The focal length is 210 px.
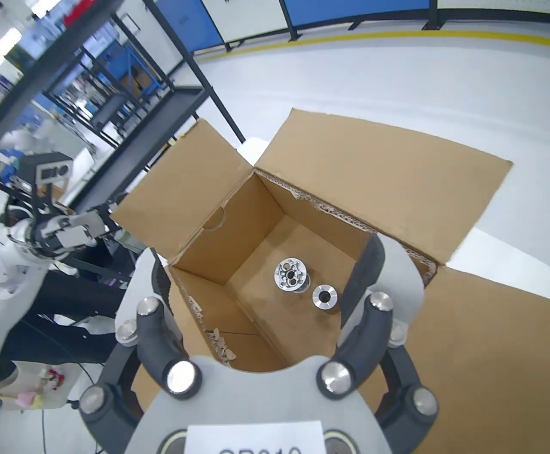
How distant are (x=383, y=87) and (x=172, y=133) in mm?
1475

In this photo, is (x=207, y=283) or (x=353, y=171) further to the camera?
(x=207, y=283)

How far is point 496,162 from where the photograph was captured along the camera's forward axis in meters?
0.190

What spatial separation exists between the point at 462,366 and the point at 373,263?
0.461ft

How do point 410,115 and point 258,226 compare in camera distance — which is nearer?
point 258,226

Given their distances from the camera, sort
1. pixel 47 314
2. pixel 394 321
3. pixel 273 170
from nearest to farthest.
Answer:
1. pixel 394 321
2. pixel 273 170
3. pixel 47 314

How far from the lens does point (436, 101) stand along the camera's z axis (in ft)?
3.821

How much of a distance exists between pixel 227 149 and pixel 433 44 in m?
2.021

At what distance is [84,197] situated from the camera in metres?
0.717

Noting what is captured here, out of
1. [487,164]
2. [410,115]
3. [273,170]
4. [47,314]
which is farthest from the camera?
[410,115]

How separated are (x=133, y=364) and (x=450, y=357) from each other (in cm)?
20.4

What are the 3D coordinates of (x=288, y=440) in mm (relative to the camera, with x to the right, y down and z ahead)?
(4, 51, 47)

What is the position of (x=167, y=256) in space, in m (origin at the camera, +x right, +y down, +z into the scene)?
(-0.181, 0.058, 0.358)

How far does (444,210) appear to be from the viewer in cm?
19.8

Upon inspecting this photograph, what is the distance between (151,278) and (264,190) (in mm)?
324

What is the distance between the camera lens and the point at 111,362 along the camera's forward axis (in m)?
0.069

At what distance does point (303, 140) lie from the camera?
326 millimetres

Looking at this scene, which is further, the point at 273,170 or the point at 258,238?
the point at 258,238

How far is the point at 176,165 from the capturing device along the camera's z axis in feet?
1.112

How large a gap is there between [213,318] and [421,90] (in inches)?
67.48

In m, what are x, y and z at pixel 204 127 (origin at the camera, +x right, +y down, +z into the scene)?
(-0.114, -0.159, 0.341)

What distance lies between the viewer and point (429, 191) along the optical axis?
211mm

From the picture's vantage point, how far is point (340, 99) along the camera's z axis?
150.4cm
